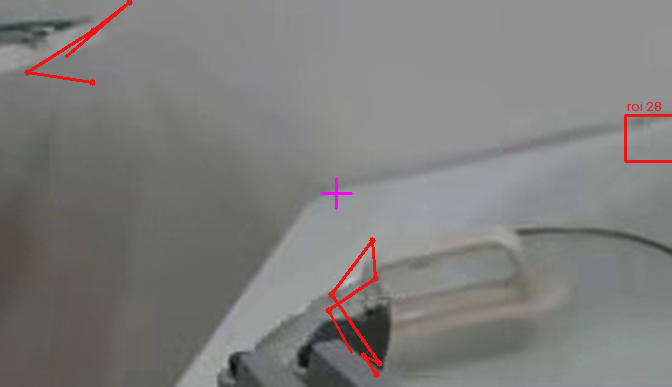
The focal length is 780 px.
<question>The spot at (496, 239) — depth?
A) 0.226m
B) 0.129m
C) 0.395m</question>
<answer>C</answer>
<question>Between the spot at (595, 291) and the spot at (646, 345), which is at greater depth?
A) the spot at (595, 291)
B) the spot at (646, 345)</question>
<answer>A</answer>
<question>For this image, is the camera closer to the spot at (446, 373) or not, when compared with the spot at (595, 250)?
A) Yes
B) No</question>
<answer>A</answer>
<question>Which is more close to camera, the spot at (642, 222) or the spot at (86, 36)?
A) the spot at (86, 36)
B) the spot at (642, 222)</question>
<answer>B</answer>
